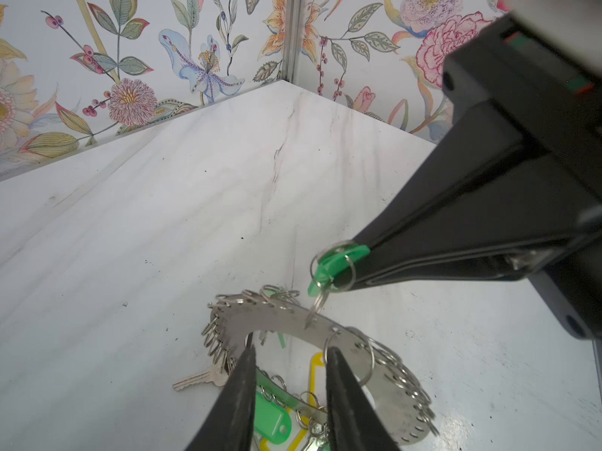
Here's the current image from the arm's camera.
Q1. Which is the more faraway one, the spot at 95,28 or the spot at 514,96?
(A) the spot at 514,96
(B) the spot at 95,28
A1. B

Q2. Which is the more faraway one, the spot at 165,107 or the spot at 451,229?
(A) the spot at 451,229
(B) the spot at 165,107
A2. B

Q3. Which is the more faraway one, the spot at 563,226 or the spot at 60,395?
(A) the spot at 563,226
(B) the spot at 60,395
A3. B

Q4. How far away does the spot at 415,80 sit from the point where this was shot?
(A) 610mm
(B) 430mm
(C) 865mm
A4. A

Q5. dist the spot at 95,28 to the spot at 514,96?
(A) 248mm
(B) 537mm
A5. B

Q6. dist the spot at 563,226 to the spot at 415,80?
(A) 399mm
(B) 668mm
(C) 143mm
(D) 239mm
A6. B

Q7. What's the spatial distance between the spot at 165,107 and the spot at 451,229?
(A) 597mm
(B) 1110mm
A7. A

